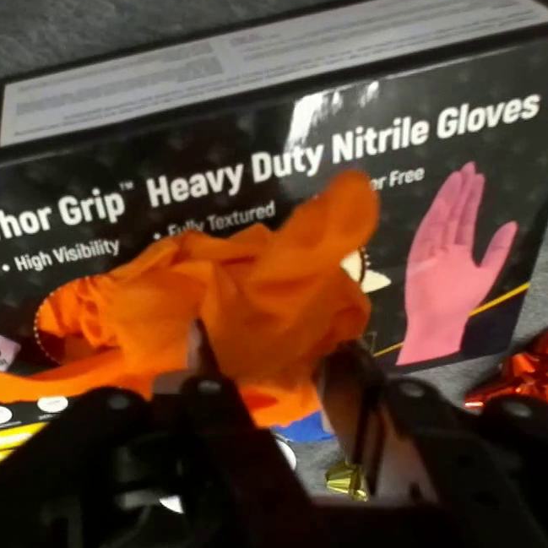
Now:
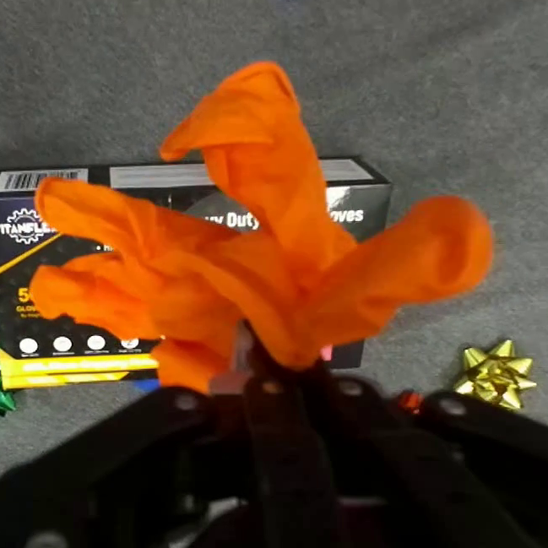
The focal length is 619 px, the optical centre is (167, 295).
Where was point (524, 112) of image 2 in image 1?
out of view
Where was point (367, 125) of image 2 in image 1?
out of view
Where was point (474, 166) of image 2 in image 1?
out of view
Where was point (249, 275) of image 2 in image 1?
moved
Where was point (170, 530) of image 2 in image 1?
on the gripper
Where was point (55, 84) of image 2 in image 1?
out of view
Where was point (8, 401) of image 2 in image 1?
out of view
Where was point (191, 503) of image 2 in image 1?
on the gripper
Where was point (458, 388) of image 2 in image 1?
out of view
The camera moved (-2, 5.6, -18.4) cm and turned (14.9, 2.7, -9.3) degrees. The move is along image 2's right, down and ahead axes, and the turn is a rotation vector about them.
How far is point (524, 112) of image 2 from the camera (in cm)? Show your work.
Match in image 1: out of view, so can't triangulate
Estimated depth: about 39.6 cm
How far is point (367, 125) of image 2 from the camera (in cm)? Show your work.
Match in image 1: out of view, so can't triangulate
Estimated depth: about 39.4 cm
